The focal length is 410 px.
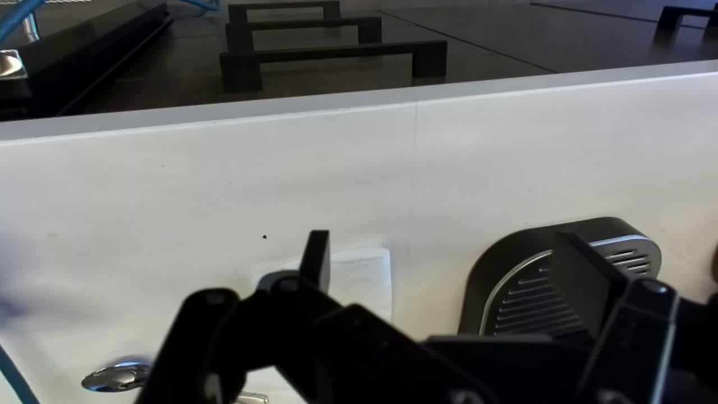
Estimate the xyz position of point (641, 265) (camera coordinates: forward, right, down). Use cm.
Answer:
(40.9, 27.8, 6.1)

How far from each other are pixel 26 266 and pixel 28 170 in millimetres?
78

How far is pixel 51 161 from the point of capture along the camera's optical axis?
26.1cm

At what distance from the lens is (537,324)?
40.4 cm

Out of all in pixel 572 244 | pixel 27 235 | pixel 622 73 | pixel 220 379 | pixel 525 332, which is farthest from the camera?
pixel 525 332

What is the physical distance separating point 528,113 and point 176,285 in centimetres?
31.6

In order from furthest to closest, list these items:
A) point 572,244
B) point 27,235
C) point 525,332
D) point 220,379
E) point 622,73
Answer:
point 525,332, point 622,73, point 27,235, point 572,244, point 220,379

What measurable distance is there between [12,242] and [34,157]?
0.069 meters

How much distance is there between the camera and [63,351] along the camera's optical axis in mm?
339

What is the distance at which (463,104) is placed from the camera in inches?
12.34

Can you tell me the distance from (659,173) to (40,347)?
57.1 cm

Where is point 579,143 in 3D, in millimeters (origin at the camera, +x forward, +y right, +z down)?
(359, 190, -52)

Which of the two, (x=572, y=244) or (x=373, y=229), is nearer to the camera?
(x=572, y=244)

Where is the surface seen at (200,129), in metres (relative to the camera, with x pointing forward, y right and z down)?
(0.274, -0.107, -0.049)

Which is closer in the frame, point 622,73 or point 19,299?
point 19,299

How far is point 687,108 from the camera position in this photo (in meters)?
0.369

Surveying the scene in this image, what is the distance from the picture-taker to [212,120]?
10.75 inches

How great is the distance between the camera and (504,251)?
38.4 centimetres

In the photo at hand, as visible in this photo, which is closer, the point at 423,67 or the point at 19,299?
the point at 19,299

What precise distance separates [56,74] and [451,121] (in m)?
0.315

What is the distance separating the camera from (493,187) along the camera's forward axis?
1.183ft

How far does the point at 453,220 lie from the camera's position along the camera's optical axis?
36.9 centimetres

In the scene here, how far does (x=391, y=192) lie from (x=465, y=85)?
0.103 metres
